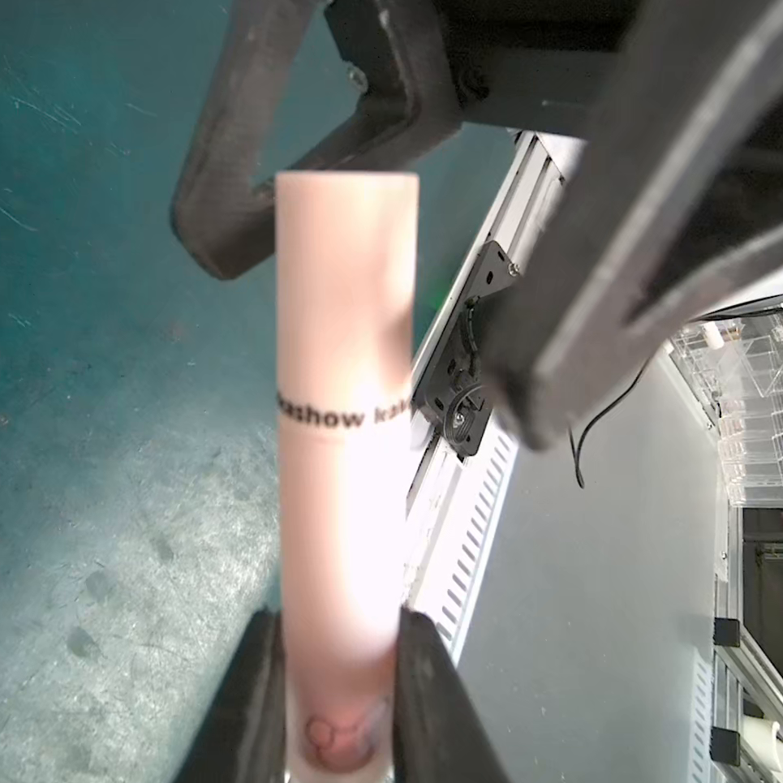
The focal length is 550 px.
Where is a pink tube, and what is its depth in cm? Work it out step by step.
Position in the image: (348, 727)
Edges: (280, 489), (405, 489)
Apparent size = 405 − 280 = 125 px
Real size ≈ 1.8 cm
Distance = focal length × real size ÷ apparent size = 550 × 1.8 ÷ 125 = 7.9 cm
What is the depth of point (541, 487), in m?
0.484
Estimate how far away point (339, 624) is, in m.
0.078
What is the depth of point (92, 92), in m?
0.308
